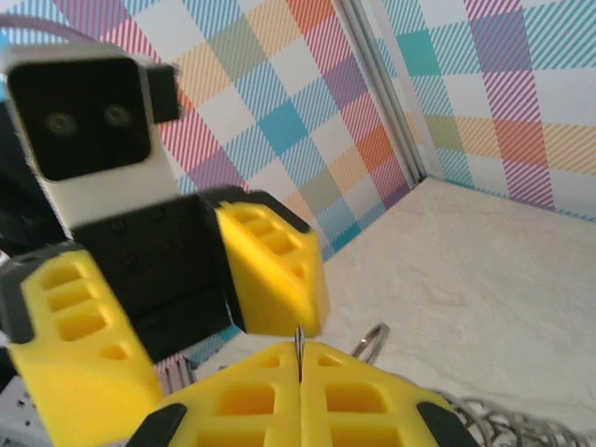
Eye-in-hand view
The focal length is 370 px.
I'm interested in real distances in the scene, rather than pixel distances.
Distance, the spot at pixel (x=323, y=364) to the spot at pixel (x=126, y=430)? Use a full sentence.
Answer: The actual distance between the spot at pixel (x=323, y=364) and the spot at pixel (x=126, y=430) is close to 5.0 cm.
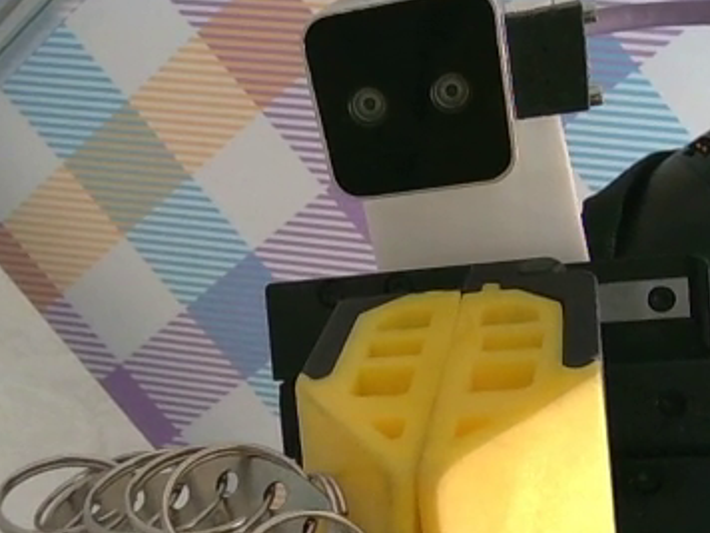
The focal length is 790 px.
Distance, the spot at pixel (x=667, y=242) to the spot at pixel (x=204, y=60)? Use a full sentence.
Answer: The actual distance between the spot at pixel (x=667, y=242) and the spot at pixel (x=204, y=60) is close to 54.2 cm.
